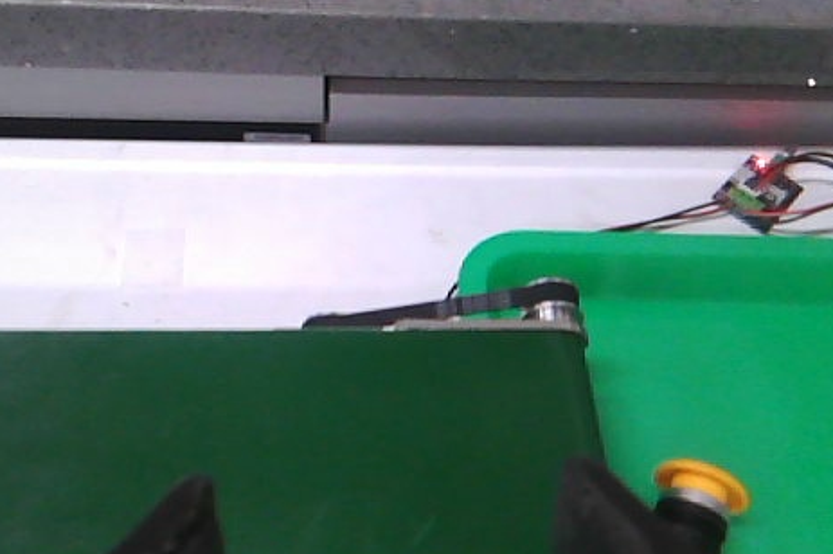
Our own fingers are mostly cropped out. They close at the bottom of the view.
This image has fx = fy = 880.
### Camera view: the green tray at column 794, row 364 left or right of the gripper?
Right.

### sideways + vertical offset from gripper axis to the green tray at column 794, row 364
0.199 metres right / 0.115 metres down.

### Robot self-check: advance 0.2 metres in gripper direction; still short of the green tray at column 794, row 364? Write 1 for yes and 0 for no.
1

